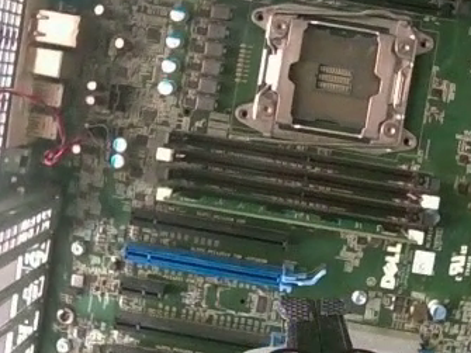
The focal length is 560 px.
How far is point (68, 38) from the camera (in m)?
0.290
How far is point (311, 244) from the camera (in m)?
0.320
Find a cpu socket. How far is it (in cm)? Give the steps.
Location: (335, 73)
Edge pixels: (261, 64), (408, 88)
Apparent span = √((408 − 261)² + (88 − 64)²) = 149 px
Real span ≈ 8.4 cm
Distance from the camera = focal length × real span / apparent span = 560 × 8.4 / 149 = 31.6 cm
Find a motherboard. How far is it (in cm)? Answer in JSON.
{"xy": [301, 85], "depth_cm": 31.4}
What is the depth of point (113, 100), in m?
0.309
